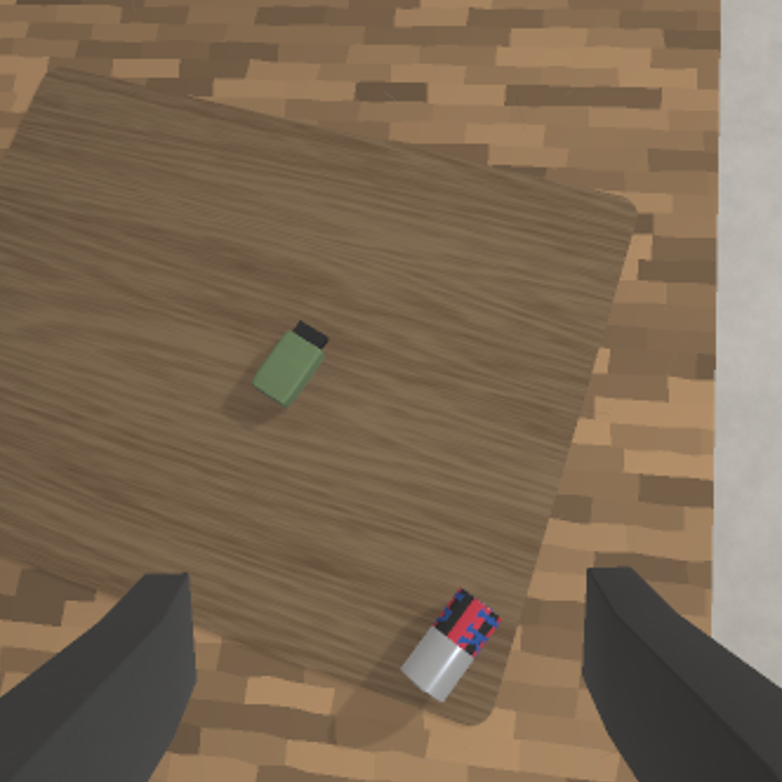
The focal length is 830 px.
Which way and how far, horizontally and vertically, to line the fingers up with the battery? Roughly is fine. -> 3cm to the right, 13cm down
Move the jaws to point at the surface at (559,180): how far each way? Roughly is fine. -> 10cm to the right, 9cm up
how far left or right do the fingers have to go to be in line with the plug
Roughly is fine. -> 5cm to the left
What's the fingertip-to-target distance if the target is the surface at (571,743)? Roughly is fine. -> about 31cm
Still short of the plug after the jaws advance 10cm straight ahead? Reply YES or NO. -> YES
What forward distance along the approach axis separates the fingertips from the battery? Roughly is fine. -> about 24cm
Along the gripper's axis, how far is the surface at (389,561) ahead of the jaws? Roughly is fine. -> about 29cm
